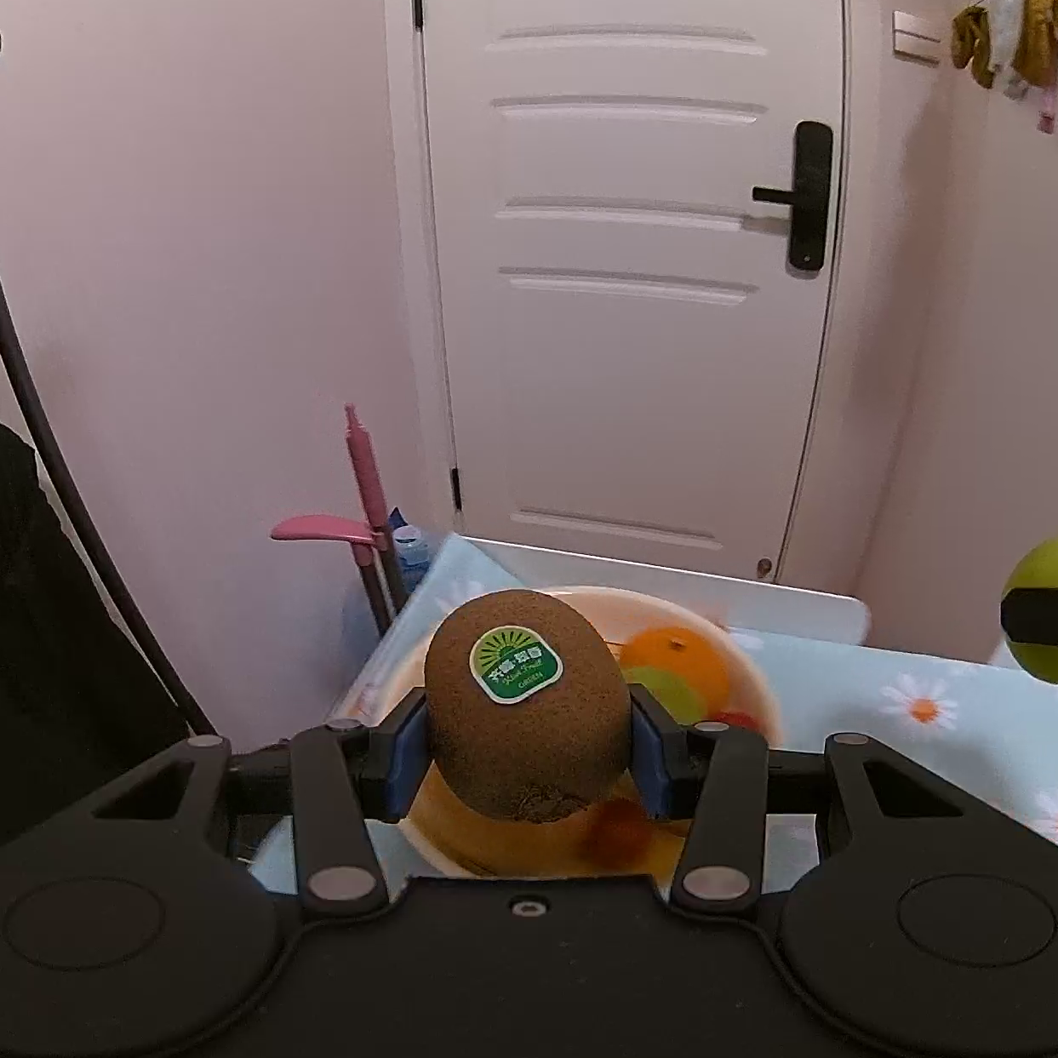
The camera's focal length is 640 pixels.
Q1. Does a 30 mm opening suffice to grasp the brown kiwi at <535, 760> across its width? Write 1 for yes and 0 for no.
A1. 0

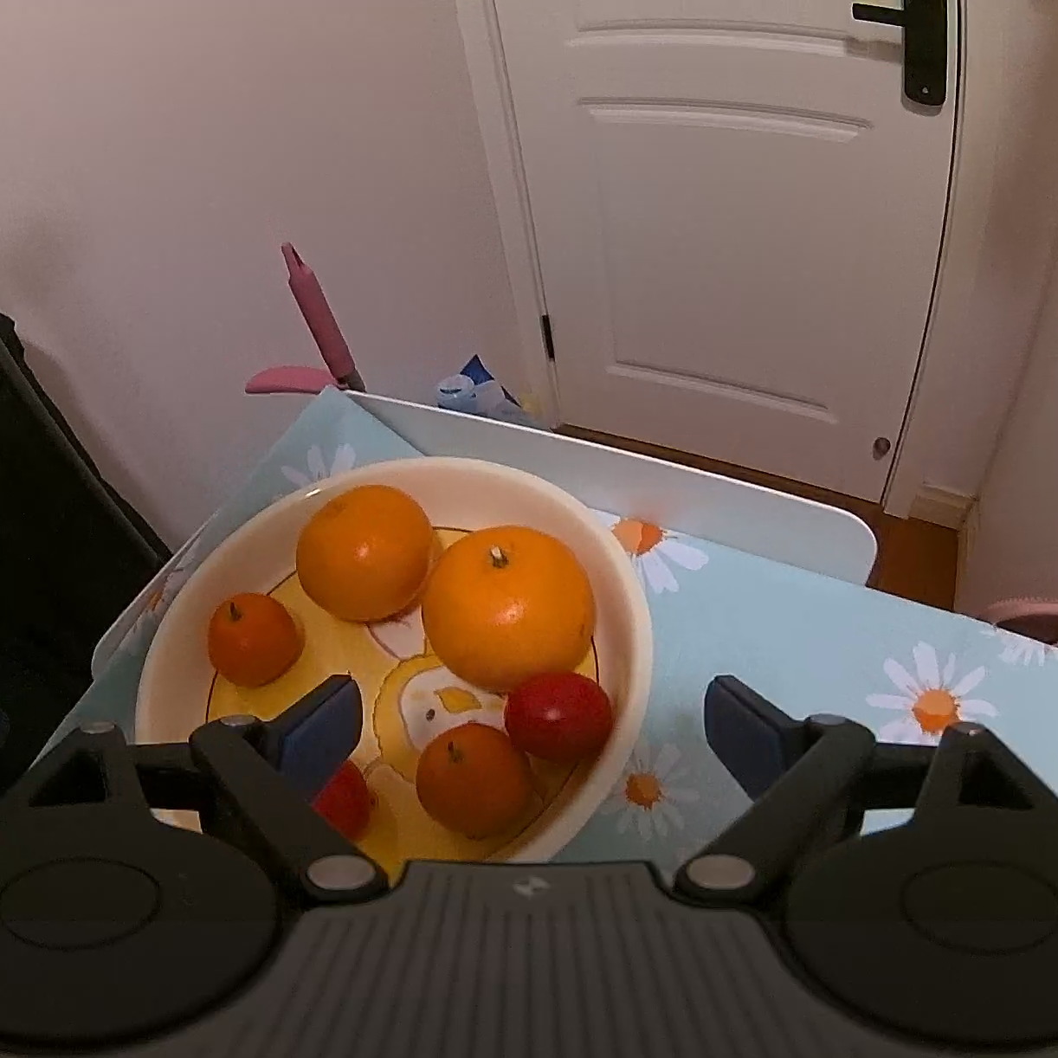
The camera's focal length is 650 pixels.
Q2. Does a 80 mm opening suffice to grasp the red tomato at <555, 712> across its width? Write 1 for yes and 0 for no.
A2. 1

